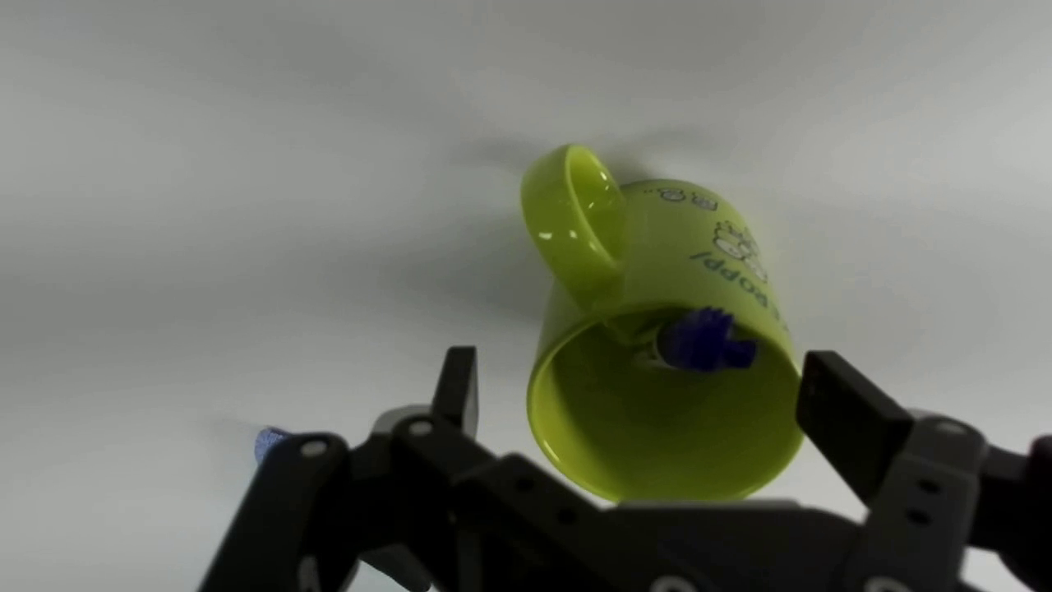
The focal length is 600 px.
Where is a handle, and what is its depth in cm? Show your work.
Pixel: (559, 231)
Edge pixels: (545, 156), (615, 286)
Apparent span = √((615 − 545)² + (286 − 156)²) = 148 px
Real span ≈ 4.8 cm
Distance from the camera = focal length × real span ÷ apparent span = 600 × 4.8 ÷ 148 = 19.5 cm
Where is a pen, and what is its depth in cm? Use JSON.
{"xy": [703, 339], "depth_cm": 15.0}
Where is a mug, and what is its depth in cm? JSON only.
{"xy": [657, 255], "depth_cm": 19.0}
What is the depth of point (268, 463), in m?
0.104
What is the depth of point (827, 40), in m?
0.214
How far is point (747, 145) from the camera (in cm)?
23.8
